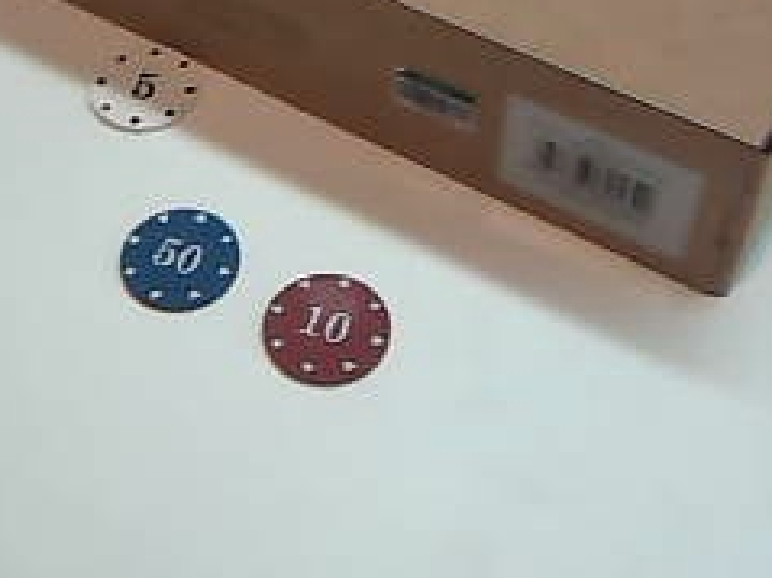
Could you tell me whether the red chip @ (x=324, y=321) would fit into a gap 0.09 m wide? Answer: Yes
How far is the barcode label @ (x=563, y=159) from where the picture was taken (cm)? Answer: Roughly 43.7 cm
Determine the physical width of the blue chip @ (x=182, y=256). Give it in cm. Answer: Roughly 3.7 cm
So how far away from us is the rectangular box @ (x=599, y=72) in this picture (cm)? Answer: Roughly 41.0 cm
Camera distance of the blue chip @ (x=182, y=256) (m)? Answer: Roughly 0.464 m
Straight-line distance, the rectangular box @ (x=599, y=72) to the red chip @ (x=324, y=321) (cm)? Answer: Roughly 10.9 cm
